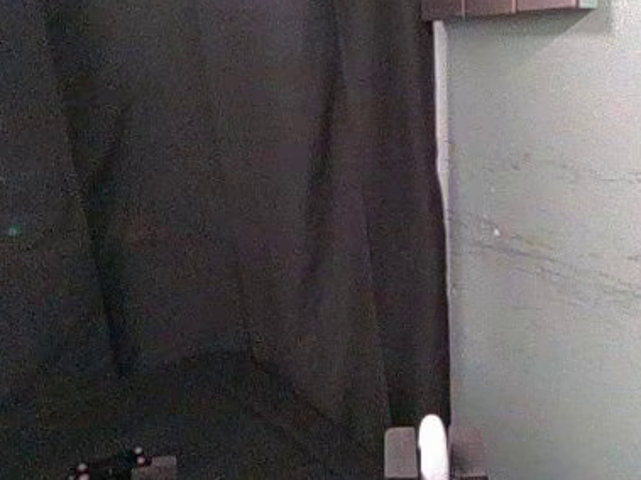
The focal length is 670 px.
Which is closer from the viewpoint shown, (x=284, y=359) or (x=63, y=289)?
(x=63, y=289)

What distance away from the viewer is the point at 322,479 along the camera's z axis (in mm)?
715

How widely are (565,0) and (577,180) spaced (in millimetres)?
214

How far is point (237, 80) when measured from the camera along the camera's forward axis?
90.3cm

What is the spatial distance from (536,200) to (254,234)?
1.319 ft

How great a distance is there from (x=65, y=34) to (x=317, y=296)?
0.497m

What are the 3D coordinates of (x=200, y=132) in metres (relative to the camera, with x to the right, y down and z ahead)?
(-0.161, -0.146, 0.913)

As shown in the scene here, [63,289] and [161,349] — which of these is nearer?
[63,289]

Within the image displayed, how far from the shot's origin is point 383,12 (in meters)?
0.904

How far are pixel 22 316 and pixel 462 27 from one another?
69.1cm

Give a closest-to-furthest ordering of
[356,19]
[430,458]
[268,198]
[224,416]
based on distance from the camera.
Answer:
1. [430,458]
2. [224,416]
3. [356,19]
4. [268,198]

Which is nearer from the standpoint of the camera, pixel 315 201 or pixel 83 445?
pixel 83 445

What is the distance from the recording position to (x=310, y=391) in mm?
1068

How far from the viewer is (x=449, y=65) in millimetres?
931

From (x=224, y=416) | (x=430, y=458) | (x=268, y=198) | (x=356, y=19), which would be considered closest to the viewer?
(x=430, y=458)

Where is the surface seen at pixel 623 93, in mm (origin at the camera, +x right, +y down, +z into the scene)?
(339, -164, 708)

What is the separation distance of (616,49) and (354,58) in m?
0.361

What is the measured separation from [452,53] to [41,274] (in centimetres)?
62.2

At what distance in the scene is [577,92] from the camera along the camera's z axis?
757 millimetres

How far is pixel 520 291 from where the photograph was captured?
907 millimetres

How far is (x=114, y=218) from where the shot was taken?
0.908 m

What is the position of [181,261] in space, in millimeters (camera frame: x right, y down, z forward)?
(-193, 28, 963)

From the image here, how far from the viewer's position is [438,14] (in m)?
0.874
